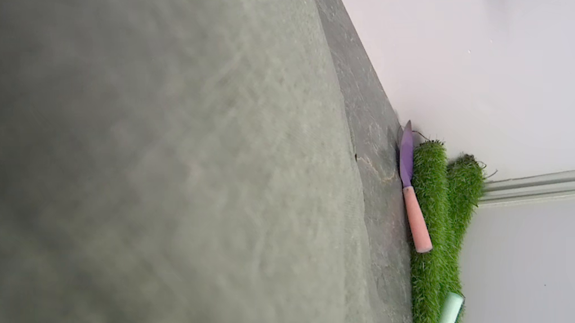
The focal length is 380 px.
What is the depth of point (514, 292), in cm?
70.5
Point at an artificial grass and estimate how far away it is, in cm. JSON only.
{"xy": [442, 192], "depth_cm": 65.1}
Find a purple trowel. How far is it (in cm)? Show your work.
Location: (420, 234)
Edge pixels: (402, 133), (423, 252)
Span in the image = √((423 - 402)² + (252 - 133)²) = 121 px
True span ≈ 18.8 cm
Depth = focal length × true span / span in the image = 380 × 18.8 / 121 = 59.0 cm
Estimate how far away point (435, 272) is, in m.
0.609
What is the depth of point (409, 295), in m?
0.601
